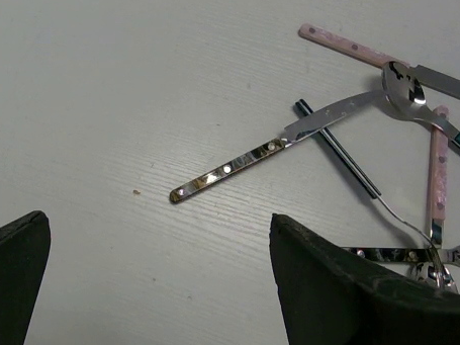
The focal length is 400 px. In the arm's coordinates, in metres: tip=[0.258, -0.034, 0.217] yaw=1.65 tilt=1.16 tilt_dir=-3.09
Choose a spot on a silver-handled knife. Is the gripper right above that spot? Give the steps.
Silver-handled knife: pixel (261, 155)
Spot straight below the gripper: (152, 259)
Error right in the picture: about 0.100 m
Error up in the picture: about 0.095 m
Picture right, in the arm's axes = (cos(yaw), sin(yaw)) = (cos(1.65), sin(1.65)) = (-0.079, 0.997)
Picture up, in the arm's axes = (-sin(yaw), cos(yaw)) = (-0.997, -0.079)
Move = error right * picture right + error up * picture up = 0.100 * (-0.079, 0.997) + 0.095 * (-0.997, -0.079) = (-0.103, 0.092) m
Goal = tip + move = (0.258, -0.034) + (-0.103, 0.092) = (0.155, 0.058) m
Length of the move = sqrt((-0.103)^2 + 0.092^2) = 0.138 m
Lined up (within 0.02 m)? 0.138 >= 0.02, so no
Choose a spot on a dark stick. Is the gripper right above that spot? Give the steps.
Dark stick: pixel (337, 148)
Spot straight below the gripper: (152, 259)
Error right in the picture: about 0.172 m
Error up in the picture: about 0.104 m
Picture right, in the arm's axes = (cos(yaw), sin(yaw)) = (cos(1.65), sin(1.65)) = (-0.079, 0.997)
Picture up, in the arm's axes = (-sin(yaw), cos(yaw)) = (-0.997, -0.079)
Move = error right * picture right + error up * picture up = 0.172 * (-0.079, 0.997) + 0.104 * (-0.997, -0.079) = (-0.117, 0.163) m
Goal = tip + move = (0.258, -0.034) + (-0.117, 0.163) = (0.141, 0.129) m
Length of the move = sqrt((-0.117)^2 + 0.163^2) = 0.201 m
Lined up (within 0.02 m)? 0.201 >= 0.02, so no
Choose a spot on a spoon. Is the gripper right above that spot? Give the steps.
Spoon: pixel (401, 92)
Spot straight below the gripper: (152, 259)
Error right in the picture: about 0.235 m
Error up in the picture: about 0.157 m
Picture right, in the arm's axes = (cos(yaw), sin(yaw)) = (cos(1.65), sin(1.65)) = (-0.079, 0.997)
Picture up, in the arm's axes = (-sin(yaw), cos(yaw)) = (-0.997, -0.079)
Move = error right * picture right + error up * picture up = 0.235 * (-0.079, 0.997) + 0.157 * (-0.997, -0.079) = (-0.175, 0.222) m
Goal = tip + move = (0.258, -0.034) + (-0.175, 0.222) = (0.083, 0.188) m
Length of the move = sqrt((-0.175)^2 + 0.222^2) = 0.283 m
Lined up (within 0.02 m)? 0.283 >= 0.02, so no
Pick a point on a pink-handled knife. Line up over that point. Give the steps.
Pink-handled knife: pixel (362, 50)
Spot straight below the gripper: (152, 259)
Error right in the picture: about 0.213 m
Error up in the picture: about 0.213 m
Picture right, in the arm's axes = (cos(yaw), sin(yaw)) = (cos(1.65), sin(1.65)) = (-0.079, 0.997)
Picture up, in the arm's axes = (-sin(yaw), cos(yaw)) = (-0.997, -0.079)
Move = error right * picture right + error up * picture up = 0.213 * (-0.079, 0.997) + 0.213 * (-0.997, -0.079) = (-0.229, 0.196) m
Goal = tip + move = (0.258, -0.034) + (-0.229, 0.196) = (0.029, 0.162) m
Length of the move = sqrt((-0.229)^2 + 0.196^2) = 0.301 m
Lined up before the move (within 0.02 m)? 0.301 >= 0.02, so no
